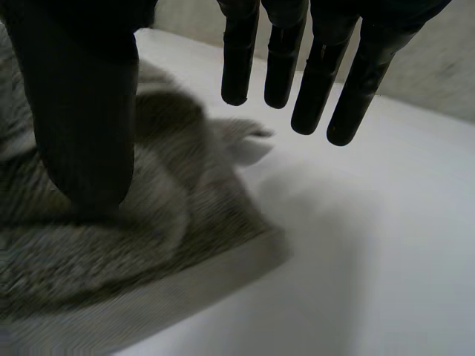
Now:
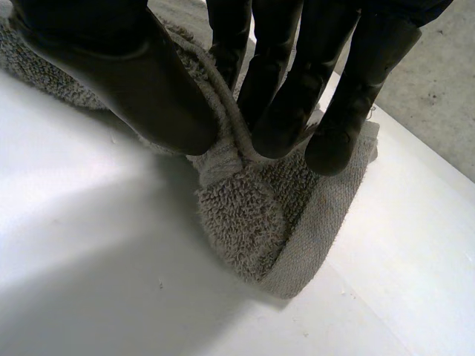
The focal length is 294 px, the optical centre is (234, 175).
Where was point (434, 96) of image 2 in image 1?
[450, 66]
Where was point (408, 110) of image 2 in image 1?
[425, 91]
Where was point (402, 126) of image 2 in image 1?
[425, 110]
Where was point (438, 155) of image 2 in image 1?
out of view
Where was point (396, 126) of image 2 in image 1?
[419, 112]
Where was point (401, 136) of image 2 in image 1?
[429, 121]
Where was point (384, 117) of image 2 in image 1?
[401, 107]
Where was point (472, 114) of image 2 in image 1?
out of view
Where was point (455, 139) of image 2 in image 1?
out of view
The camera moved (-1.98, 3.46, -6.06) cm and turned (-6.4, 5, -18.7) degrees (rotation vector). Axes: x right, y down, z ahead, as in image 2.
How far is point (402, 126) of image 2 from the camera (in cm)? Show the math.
Match in image 1: (425, 110)
Lens distortion: small
Without the rotation = (425, 110) rotated by (6.4, -5, 18.7) degrees = (409, 139)
Parallax in y = 139 − 126 = 13 px
Pixels from centre = 139 − 175 = -36 px
Depth = (focal length × move down − pixels from centre × move ahead) ÷ parallax = (294 × 3.46 − (-36) × (-6.06)) ÷ 13 = (1017.24 − 218.16) ÷ 13 = 799.08 ÷ 13 = 61.5 cm
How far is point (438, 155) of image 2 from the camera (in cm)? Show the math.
Match in image 1: out of view, so can't triangulate
Depth ≈ 57.9 cm
